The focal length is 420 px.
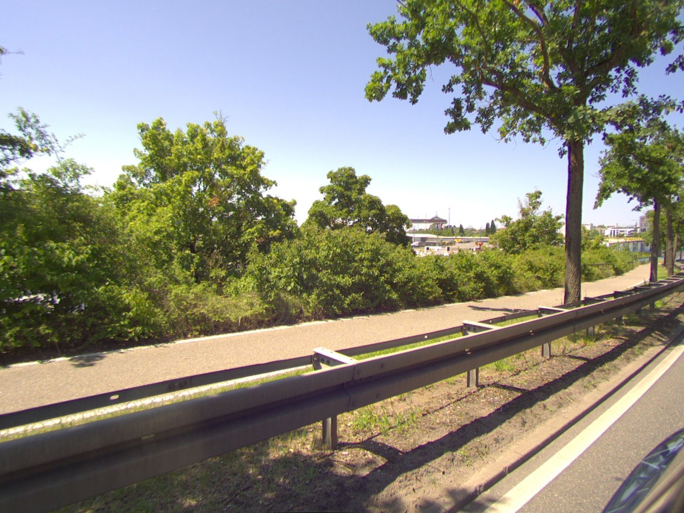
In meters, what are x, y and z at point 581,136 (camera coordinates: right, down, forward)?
(4.44, -2.15, 8.21)

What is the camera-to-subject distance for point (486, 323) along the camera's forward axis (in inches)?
307

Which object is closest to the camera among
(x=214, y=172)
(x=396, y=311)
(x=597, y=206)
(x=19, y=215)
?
(x=19, y=215)

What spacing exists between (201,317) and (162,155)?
17.0 feet

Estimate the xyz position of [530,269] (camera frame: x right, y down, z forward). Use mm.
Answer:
(6851, 471, 15997)

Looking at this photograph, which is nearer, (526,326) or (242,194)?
(526,326)

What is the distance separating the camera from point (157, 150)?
9.55m

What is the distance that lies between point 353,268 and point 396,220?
10.8m

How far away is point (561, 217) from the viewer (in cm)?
2648

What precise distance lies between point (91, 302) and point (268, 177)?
461 centimetres

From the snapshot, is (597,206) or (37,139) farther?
(597,206)

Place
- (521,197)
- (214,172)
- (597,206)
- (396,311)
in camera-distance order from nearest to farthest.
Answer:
(396,311) → (214,172) → (597,206) → (521,197)

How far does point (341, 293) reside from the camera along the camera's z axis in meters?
8.33

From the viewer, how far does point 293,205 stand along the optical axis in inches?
438

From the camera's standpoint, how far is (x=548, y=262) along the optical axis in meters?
17.0

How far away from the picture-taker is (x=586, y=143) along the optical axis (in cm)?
840

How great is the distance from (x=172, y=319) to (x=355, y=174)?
13840 mm

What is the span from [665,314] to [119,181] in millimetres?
12809

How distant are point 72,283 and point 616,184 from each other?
18.5m

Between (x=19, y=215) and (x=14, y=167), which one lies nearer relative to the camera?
(x=19, y=215)

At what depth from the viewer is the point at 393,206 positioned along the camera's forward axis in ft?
61.7

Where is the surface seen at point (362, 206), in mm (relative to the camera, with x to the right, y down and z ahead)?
(782, -1897, 16932)

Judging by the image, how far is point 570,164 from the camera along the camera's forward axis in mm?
8379
